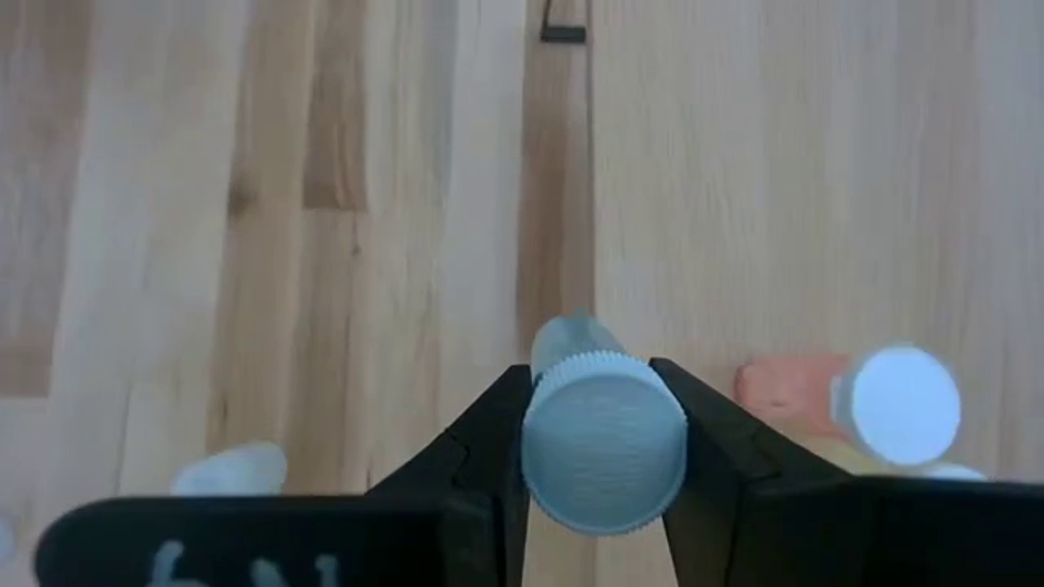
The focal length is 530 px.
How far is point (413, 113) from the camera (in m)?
0.333
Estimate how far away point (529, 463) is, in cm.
7.9
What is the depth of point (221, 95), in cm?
32.4
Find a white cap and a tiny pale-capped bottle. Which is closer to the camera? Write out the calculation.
White cap: at (849, 400), depth: about 11.9 cm
Tiny pale-capped bottle: at (602, 441), depth: about 7.9 cm
Comparison: 7.9 < 11.9
Answer: tiny pale-capped bottle
